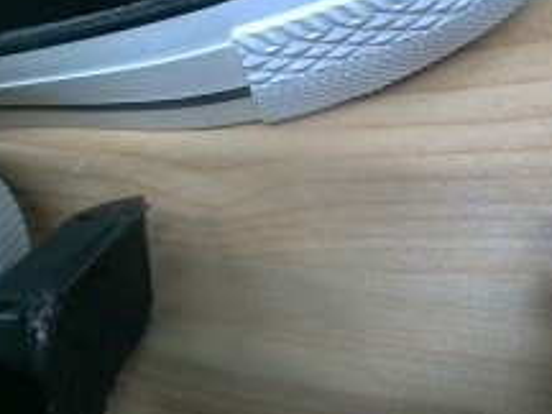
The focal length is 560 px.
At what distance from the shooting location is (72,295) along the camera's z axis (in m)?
0.065

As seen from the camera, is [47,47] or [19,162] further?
[19,162]

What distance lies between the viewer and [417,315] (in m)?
0.098

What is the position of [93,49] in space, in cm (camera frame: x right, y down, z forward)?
(-3.1, -2.7, 9.6)

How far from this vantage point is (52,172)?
0.388 feet

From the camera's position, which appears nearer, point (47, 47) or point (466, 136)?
point (47, 47)

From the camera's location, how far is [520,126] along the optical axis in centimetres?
11.6

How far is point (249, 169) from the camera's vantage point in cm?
11.5

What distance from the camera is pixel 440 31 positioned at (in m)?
0.106

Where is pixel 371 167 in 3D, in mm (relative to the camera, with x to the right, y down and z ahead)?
(20, -8, 113)

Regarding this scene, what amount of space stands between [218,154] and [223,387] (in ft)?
0.155

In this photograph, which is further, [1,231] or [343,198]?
[343,198]

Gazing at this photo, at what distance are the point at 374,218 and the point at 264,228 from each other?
0.022 meters

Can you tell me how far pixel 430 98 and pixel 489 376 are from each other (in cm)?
6.0

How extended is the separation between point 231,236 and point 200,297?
13mm

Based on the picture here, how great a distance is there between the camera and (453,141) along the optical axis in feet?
0.378

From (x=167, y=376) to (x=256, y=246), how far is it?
0.093 ft

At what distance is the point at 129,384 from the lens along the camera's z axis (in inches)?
3.82

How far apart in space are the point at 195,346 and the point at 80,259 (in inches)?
1.41

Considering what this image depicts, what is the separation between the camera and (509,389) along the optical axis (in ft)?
0.300

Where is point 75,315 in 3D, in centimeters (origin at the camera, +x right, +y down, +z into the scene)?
(-2.3, 1.3, 6.6)
